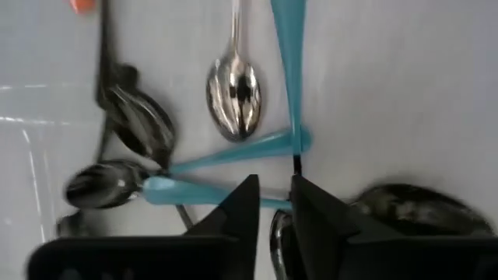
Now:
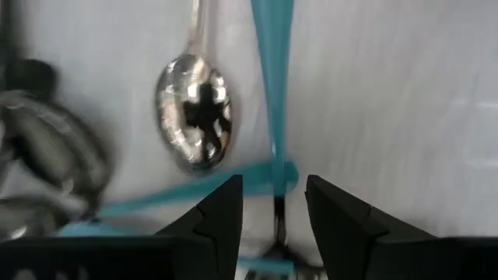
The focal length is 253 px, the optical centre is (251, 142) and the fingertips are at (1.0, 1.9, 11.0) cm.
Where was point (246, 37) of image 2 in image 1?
[270, 36]
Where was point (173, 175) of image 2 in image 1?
[220, 141]
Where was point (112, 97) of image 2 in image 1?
[176, 86]
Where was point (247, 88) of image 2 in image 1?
[271, 74]
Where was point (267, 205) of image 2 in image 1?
[288, 161]
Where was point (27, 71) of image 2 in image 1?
[122, 72]
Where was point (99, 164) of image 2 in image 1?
[170, 134]
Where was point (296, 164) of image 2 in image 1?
[312, 130]
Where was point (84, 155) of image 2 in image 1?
[160, 131]
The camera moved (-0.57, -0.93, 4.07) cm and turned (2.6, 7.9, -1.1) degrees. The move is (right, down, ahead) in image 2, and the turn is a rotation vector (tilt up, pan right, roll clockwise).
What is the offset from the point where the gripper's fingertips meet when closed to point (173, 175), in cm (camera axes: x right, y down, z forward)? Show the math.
Match in image 1: (220, 141)
Lens distortion: small
With the camera's turn undone = (220, 141) rotated by (-2.6, -7.9, 1.1) degrees = (184, 152)
Disparity in y = 152 - 175 = -23 px
Pixels from centre = 152 - 142 = 10 px
Depth = (focal length * move down - pixels from centre * move ahead) / disparity = (253 * (-0.93) - 10 * 4.07) / (-23) = (-235.29 - 40.7) / (-23) = -275.99 / (-23) = 12.0 cm
Right of the camera = (x - centre x) * depth / focal length = (173 - 251) * 12.0 / 253 = -3.7 cm
Down from the camera = (y - centre y) * depth / focal length = (175 - 142) * 12.0 / 253 = 1.6 cm
From the fingertips = (right, down, depth) - fingertips = (-3.7, 1.6, 12.0) - (1.0, 1.9, 11.0) = (-4.7, -0.3, 1.0) cm
Would closing now pinch that exact spot? maybe
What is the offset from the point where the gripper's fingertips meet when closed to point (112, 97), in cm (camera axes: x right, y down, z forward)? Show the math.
Match in image 1: (176, 86)
Lens distortion: small
With the camera's turn undone = (176, 86) rotated by (-2.6, -7.9, 1.1) degrees = (138, 94)
Disparity in x = 138 - 112 = 26 px
Pixels from centre = 138 - 251 = -113 px
Depth = (focal length * move right - pixels from centre * move ahead) / disparity = (253 * (-0.57) - (-113) * 4.07) / 26 = (-144.21 - (-459.91)) / 26 = 315.7 / 26 = 12.1 cm
Right of the camera = (x - centre x) * depth / focal length = (112 - 251) * 12.1 / 253 = -6.6 cm
Down from the camera = (y - centre y) * depth / focal length = (97 - 142) * 12.1 / 253 = -2.2 cm
From the fingertips = (right, down, depth) - fingertips = (-6.6, -2.2, 12.1) - (1.0, 1.9, 11.0) = (-7.6, -4.1, 1.1) cm
Would closing now pinch that exact spot? no
